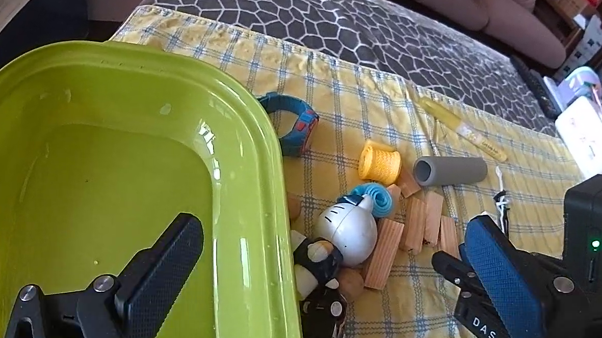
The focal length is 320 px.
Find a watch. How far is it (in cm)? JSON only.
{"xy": [294, 141], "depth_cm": 23.4}
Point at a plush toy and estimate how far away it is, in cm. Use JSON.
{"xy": [345, 224], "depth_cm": 18.4}
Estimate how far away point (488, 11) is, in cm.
109.6
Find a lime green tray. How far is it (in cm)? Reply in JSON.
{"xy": [82, 148], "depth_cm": 17.2}
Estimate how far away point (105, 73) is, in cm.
17.8
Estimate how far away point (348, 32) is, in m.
0.411
